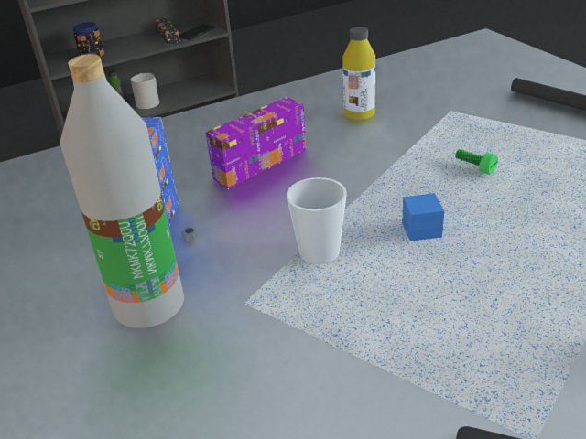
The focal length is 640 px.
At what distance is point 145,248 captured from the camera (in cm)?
68.4

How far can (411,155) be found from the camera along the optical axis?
1.02 m

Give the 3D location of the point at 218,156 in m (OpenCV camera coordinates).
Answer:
(-0.112, -0.094, 0.956)

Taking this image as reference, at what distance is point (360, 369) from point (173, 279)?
235 mm

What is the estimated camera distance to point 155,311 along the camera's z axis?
734 millimetres

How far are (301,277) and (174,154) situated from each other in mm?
396

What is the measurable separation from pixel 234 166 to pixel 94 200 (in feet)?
1.15

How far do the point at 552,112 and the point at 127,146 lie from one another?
2.560 ft

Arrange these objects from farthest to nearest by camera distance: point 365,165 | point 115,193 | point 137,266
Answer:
point 365,165, point 137,266, point 115,193

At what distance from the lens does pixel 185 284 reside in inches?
31.54

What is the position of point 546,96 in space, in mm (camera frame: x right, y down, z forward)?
(438, -213, 1129)

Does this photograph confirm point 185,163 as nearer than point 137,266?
No

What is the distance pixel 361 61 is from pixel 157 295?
1.843 ft

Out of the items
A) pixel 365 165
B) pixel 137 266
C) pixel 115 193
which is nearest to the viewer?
pixel 115 193

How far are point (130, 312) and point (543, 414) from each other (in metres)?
0.45

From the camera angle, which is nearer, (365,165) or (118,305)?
(118,305)

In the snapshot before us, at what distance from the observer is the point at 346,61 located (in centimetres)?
108.3

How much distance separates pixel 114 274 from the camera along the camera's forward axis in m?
0.70

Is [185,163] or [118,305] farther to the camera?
[185,163]

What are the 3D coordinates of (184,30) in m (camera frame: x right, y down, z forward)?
(-0.411, -0.715, 2.407)

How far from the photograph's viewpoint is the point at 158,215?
2.249 ft

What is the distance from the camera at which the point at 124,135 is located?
0.62 m

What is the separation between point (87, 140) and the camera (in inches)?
23.88
